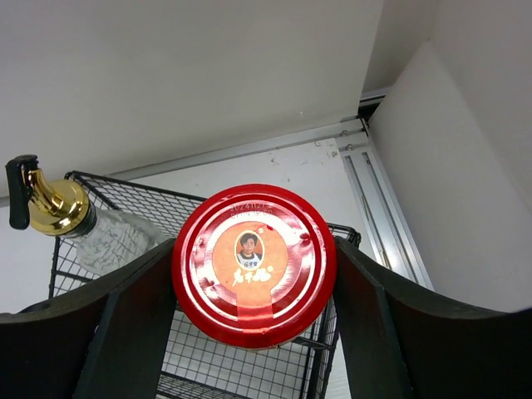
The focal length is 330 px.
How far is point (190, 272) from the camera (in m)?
0.116
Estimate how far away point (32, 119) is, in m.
0.438
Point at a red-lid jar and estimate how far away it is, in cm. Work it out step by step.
Position in the image: (253, 268)
Edges: (234, 345), (274, 186)
Size in pixels = √((274 − 234)² + (345 − 186)²) = 164 px
True size ≈ 5.8 cm
Depth = focal length × true size / size in pixels = 330 × 5.8 / 164 = 11.7 cm
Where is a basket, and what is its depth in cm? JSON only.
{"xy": [202, 367], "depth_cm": 42.4}
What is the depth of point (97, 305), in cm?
7.5
